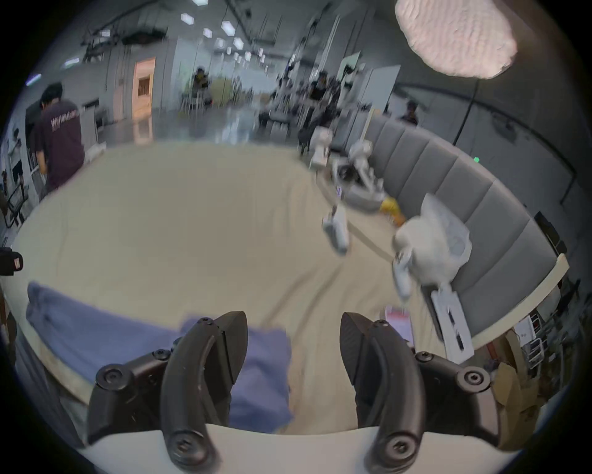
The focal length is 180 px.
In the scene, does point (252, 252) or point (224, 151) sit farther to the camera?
point (224, 151)

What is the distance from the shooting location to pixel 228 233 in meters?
0.386

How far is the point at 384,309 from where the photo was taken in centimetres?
33.6

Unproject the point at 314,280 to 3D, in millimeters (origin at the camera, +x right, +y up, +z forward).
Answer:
(39, -89, 356)

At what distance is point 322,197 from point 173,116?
5.985 metres

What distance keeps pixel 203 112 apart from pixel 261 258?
5846 millimetres

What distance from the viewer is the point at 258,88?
14.440 ft

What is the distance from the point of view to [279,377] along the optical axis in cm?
20.7

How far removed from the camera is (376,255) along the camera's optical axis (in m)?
0.457

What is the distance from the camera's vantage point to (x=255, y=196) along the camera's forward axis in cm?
51.5

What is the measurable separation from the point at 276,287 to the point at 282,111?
4072mm

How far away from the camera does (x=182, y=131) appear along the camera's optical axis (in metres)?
2.603

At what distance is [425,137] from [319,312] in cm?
76.0

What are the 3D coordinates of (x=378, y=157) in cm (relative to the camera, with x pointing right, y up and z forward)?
(42.9, 41.5, 79.1)

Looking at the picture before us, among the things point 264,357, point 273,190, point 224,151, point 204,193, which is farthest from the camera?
point 224,151

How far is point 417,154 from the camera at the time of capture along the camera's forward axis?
554mm

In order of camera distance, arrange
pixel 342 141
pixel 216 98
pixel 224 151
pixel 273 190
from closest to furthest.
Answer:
1. pixel 273 190
2. pixel 224 151
3. pixel 342 141
4. pixel 216 98

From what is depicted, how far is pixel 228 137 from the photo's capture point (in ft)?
8.526

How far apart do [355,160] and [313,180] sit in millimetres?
319

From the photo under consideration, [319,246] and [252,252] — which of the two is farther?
[319,246]

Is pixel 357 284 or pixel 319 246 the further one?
pixel 319 246

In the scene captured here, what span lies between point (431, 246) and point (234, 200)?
0.588 meters

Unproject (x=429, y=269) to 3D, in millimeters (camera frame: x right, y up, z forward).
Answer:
(381, -91, 404)
